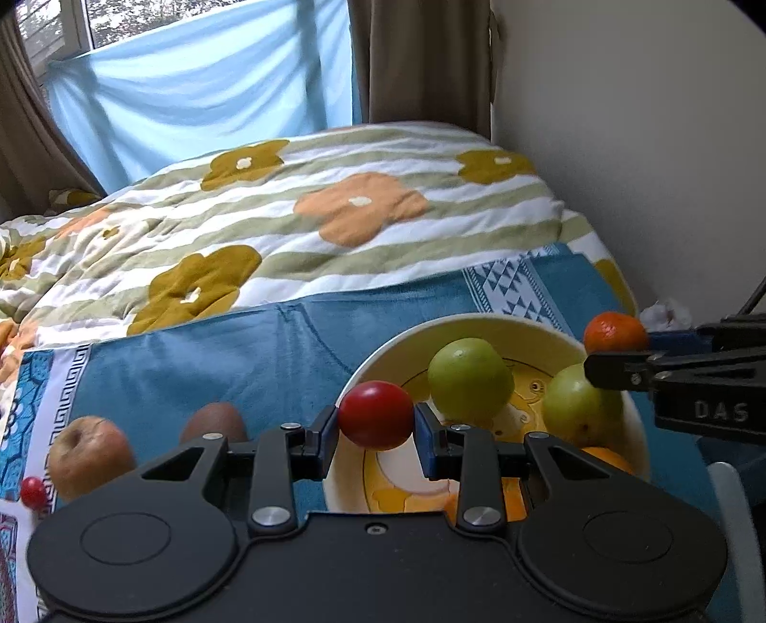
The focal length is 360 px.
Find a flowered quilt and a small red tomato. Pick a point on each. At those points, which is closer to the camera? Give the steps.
Flowered quilt: at (360, 206), depth ≈ 72.8 cm
Small red tomato: at (376, 416), depth ≈ 12.8 cm
Compare the depths: 12.8 < 72.8
Answer: small red tomato
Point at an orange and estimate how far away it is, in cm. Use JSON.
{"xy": [610, 331], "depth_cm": 15.3}
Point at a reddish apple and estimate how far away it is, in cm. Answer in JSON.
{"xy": [91, 451], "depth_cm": 16.0}
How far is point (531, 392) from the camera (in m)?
0.229
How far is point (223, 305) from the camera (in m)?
0.561
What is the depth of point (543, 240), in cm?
61.5
